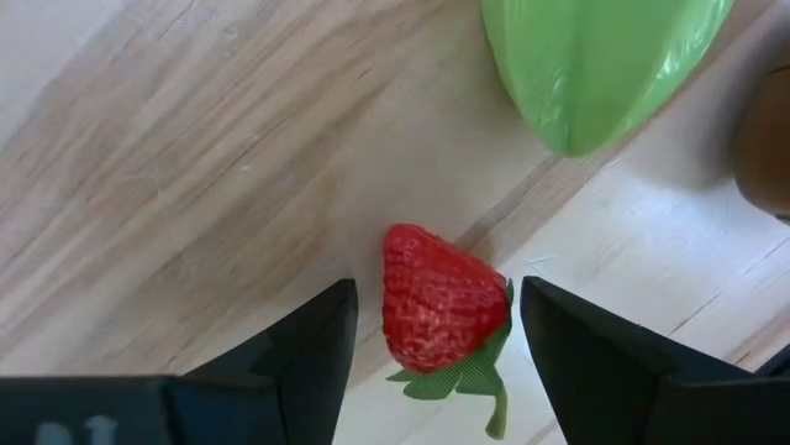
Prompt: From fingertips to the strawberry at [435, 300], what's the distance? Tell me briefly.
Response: Distance from the claw tips to the strawberry at [435, 300] is estimated at 1.7 cm.

